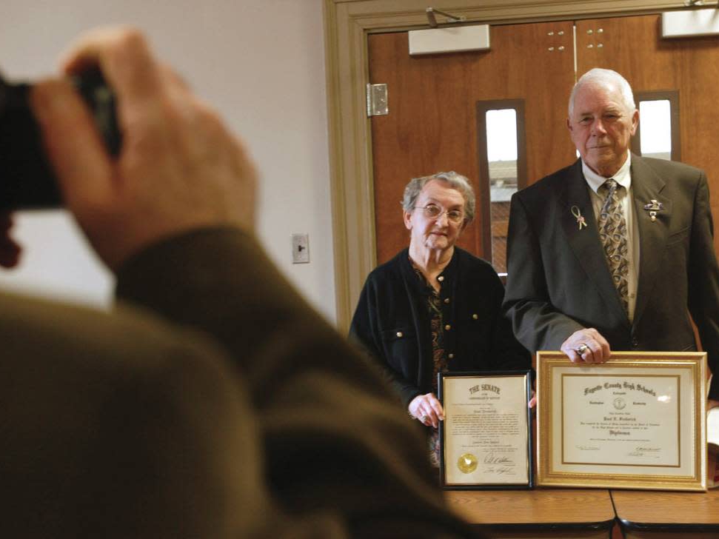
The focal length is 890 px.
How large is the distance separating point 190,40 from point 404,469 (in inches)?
139

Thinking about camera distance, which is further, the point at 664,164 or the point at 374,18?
the point at 374,18

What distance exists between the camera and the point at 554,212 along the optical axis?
2.43m

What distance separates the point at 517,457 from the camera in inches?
80.7

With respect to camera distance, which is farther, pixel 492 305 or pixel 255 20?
pixel 255 20

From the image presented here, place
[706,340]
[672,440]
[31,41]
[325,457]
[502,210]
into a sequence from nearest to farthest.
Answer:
[325,457] → [31,41] → [672,440] → [706,340] → [502,210]

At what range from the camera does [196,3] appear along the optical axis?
3.59m

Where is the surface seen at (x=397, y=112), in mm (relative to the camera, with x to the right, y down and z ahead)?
(150, -626, 3548)

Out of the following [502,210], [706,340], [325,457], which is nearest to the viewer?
[325,457]

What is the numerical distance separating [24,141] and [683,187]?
236 centimetres

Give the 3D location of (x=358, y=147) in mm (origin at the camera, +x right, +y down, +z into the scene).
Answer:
(-6, -485, 3549)

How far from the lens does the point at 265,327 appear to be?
28 centimetres

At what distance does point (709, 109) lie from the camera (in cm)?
342

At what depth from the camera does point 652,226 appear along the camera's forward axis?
7.71 feet

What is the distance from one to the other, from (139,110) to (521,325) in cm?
211

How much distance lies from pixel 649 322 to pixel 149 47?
221cm

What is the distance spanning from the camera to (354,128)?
140 inches

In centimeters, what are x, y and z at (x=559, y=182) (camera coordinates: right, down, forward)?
(55, -24, 248)

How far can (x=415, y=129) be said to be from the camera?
3.55m

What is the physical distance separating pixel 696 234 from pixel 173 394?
2385mm

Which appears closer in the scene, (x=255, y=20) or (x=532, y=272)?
(x=532, y=272)

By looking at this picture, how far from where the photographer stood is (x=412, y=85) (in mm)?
3535

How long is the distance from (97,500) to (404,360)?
2.20 meters
